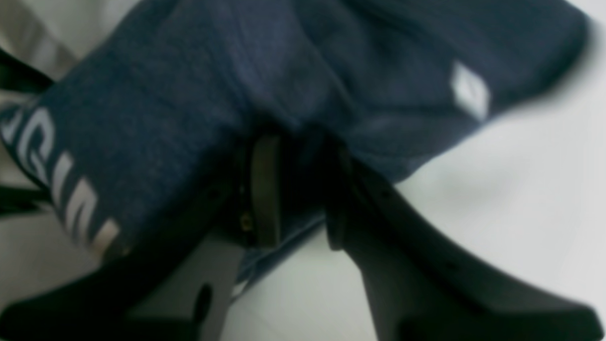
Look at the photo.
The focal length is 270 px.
The spot at column 548, row 180 is at a depth of 15 cm.
The camera sees the spot at column 604, row 233 at a depth of 14 cm.
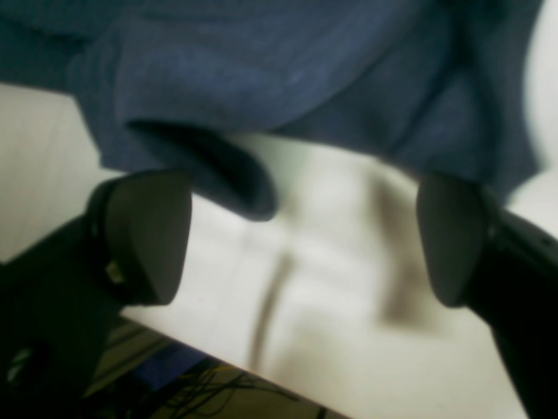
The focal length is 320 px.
The spot at column 271, row 323 is at a depth of 21 cm.
The camera sees the spot at column 373, row 301 at a depth of 18 cm.
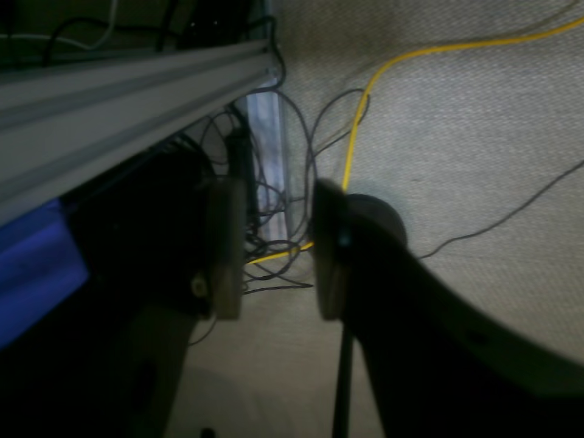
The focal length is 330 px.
The spot at column 302, row 156 is at a depth of 75 cm.
The camera sees the spot at column 336, row 39 at a depth of 63 cm.
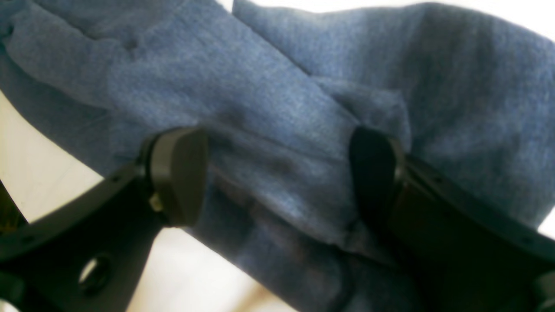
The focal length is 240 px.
The spot at column 527, row 16 is at a depth of 9 cm.
